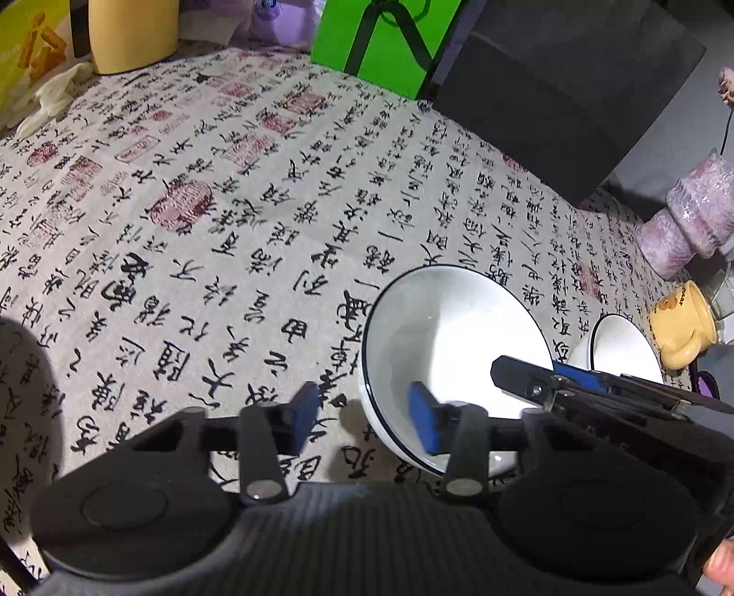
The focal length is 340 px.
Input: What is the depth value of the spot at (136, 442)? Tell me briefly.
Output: 7.1cm from the camera.
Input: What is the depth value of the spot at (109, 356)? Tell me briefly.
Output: 16.7cm from the camera.
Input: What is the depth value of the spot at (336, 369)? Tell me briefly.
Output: 21.0cm from the camera.
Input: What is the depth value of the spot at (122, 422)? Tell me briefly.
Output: 15.3cm from the camera.
